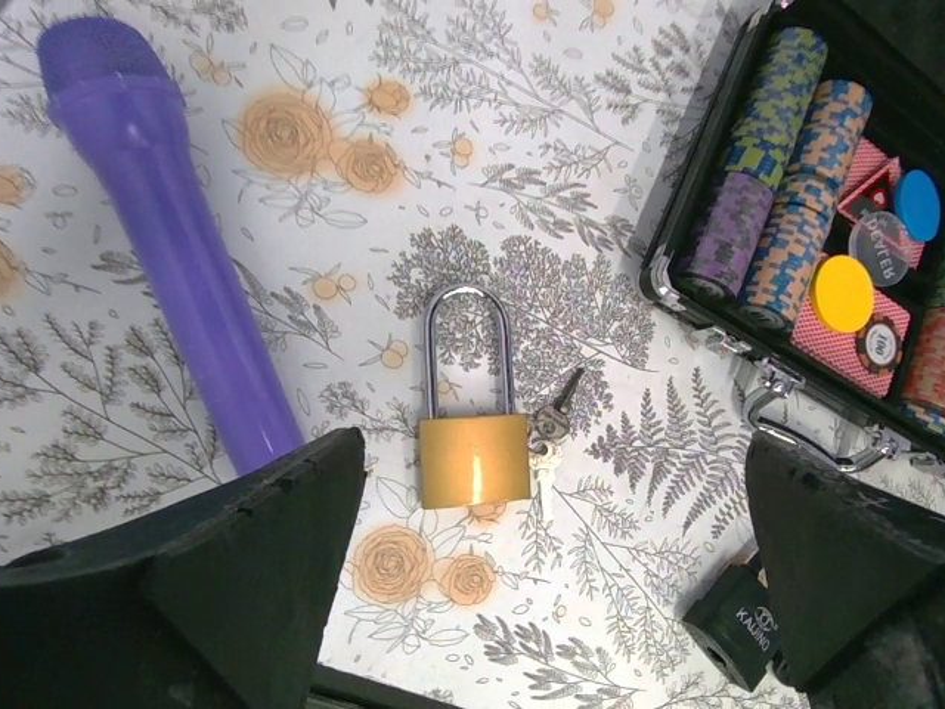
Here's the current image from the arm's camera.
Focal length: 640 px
[request] How far forward must the end effector still travel before its fingertips draw even with the small key at (550,420)? Reply in plain English.
[reply] The small key at (550,420) is 119 millimeters ahead.
[request] How far are the fingers' ends from the brass padlock at (471,446)? Reply in plain English.
[reply] roughly 175 millimeters
[request] How big is the sideways gap from the hand to the small key at (550,420), and which way? Reply in plain English.
[reply] Something like 3 millimeters left.
